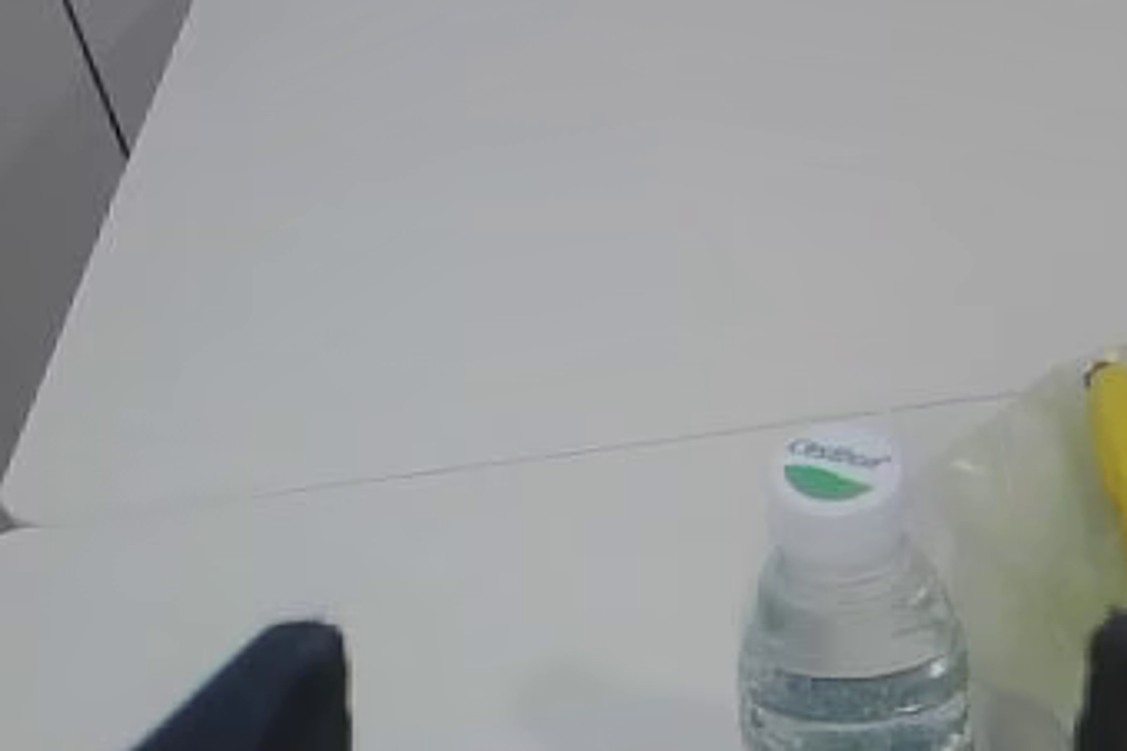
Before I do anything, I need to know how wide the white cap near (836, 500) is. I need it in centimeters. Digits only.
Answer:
3
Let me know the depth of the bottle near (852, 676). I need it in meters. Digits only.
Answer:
0.38
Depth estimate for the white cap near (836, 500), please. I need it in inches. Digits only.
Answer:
14
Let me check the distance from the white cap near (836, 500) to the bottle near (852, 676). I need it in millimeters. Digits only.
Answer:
52
